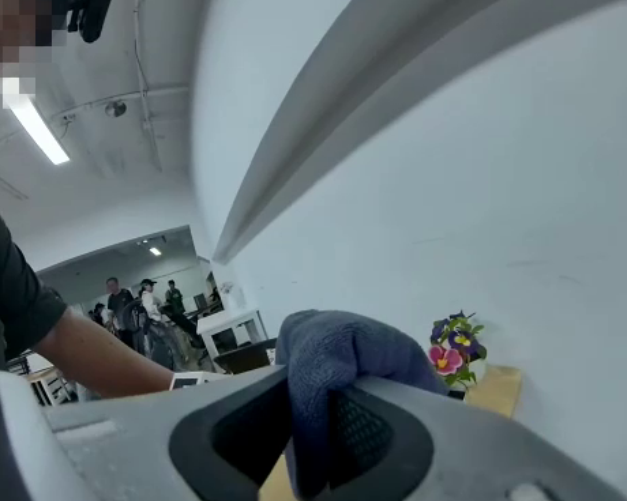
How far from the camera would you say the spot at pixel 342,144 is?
21.9 inches.
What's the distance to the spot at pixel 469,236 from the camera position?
Looks like 13.7 inches.
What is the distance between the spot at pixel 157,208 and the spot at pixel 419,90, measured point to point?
Approximately 130.1 inches.
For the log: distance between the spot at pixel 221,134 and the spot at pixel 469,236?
They're about 43.9 inches apart.
